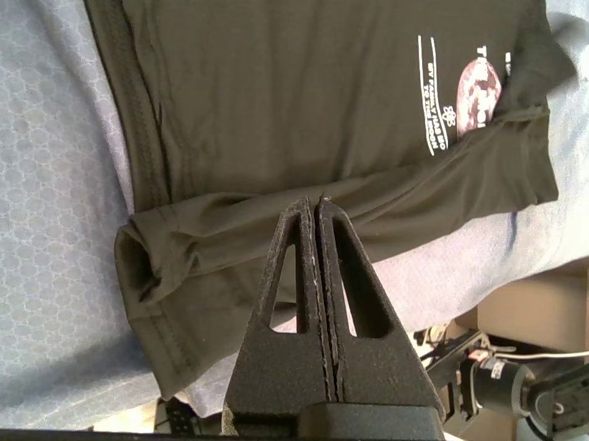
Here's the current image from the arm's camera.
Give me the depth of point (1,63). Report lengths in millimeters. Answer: Roughly 170 millimeters from the viewpoint.
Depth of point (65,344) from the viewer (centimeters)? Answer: About 19.8 centimeters from the camera.
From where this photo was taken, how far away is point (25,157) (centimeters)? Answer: Depth: 17.8 centimeters.
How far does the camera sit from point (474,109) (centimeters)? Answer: Maybe 45.8 centimeters.
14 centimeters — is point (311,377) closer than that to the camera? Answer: yes
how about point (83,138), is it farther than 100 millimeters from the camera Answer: yes
